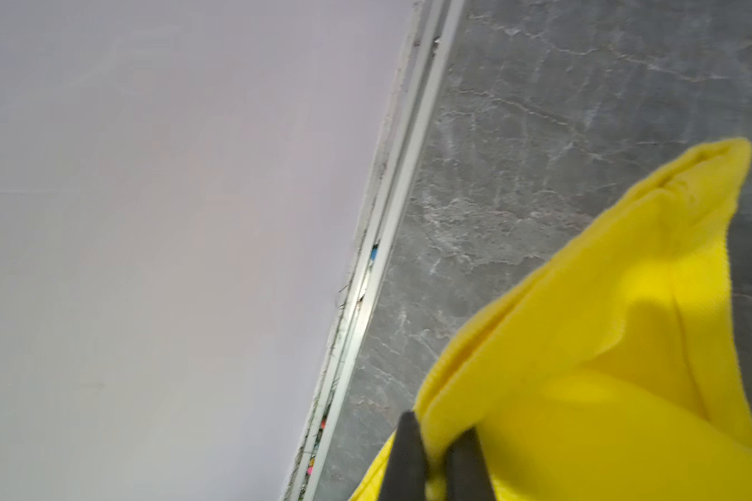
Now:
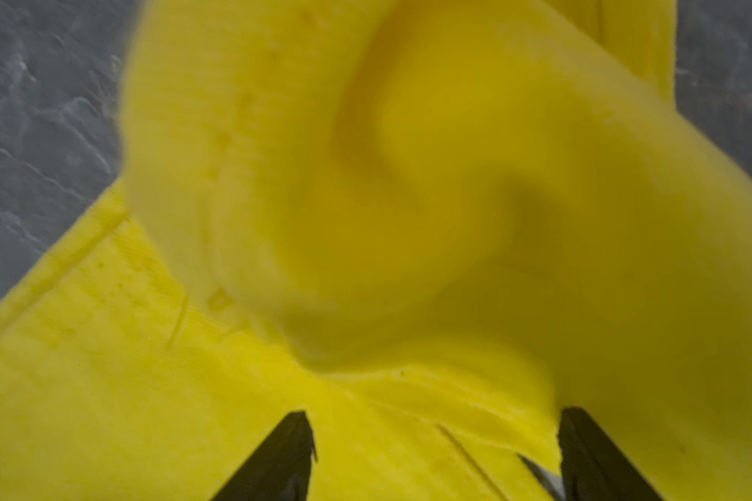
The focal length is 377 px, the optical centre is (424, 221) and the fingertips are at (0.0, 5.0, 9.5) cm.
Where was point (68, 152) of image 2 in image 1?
[422, 353]
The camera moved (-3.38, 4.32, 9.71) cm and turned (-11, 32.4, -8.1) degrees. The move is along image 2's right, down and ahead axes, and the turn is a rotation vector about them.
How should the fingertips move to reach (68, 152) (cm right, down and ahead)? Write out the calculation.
Same point in image 1: (422, 353)
Lens distortion: small, but non-square pixels can throw off triangulation
Estimated depth: about 11.1 cm
Right of the camera = (x - centre x) * depth / focal length = (68 - 424) * 11.1 / 377 = -10.5 cm
Down from the camera = (y - centre y) * depth / focal length = (152 - 221) * 11.1 / 377 = -2.0 cm
From the fingertips = (right, down, depth) - fingertips = (-10.5, -2.0, 11.1) - (0.0, 5.0, 9.5) = (-10.5, -7.0, 1.6) cm
If I closed now, would that point be between the fingertips? no
